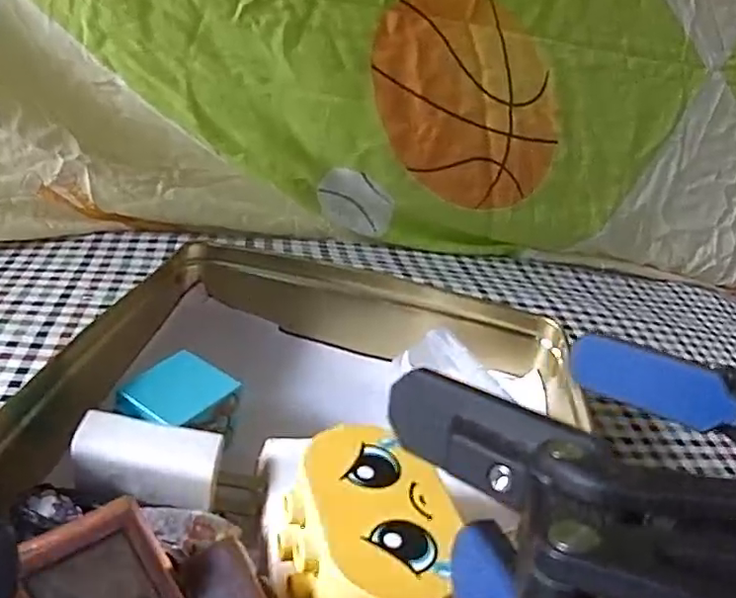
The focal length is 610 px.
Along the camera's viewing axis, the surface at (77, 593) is 11 centimeters out.
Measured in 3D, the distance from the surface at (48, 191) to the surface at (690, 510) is 42 centimeters.
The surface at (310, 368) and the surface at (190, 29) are 23 centimeters apart.
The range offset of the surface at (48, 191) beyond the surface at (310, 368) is 8 centimeters.
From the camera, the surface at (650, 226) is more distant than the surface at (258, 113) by 12 centimeters.
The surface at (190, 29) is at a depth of 34 centimeters.
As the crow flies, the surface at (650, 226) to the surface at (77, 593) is 52 centimeters.
